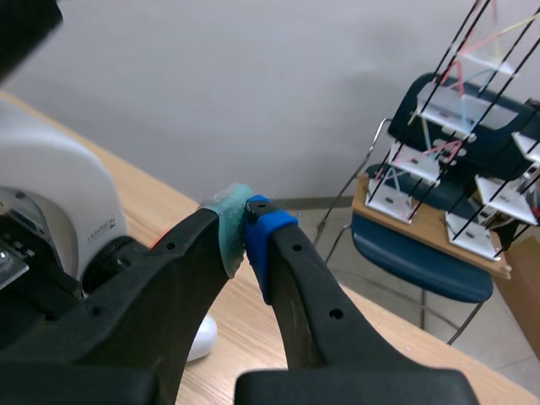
Q: How far is the spot at pixel (129, 203) from where the picture was taken in millimetres? No need to be exact. Use a full sentence.
A: Relative to the camera, the spot at pixel (129, 203) sits at a depth of 475 mm.
Q: In this picture, how far from the camera is the spot at pixel (384, 153) in millimetres? No need to be exact. Use a full sentence.
A: Relative to the camera, the spot at pixel (384, 153) sits at a depth of 1404 mm.
Q: what's the real distance the spot at pixel (384, 153) to the spot at pixel (128, 296)
Answer in millimetres. No need to be exact. Use a full sentence.
A: The Euclidean distance from the spot at pixel (384, 153) to the spot at pixel (128, 296) measures 1442 mm.
Q: Quick sanity check: the spot at pixel (128, 296) more than 90 mm out from the camera? Yes or no?
A: no
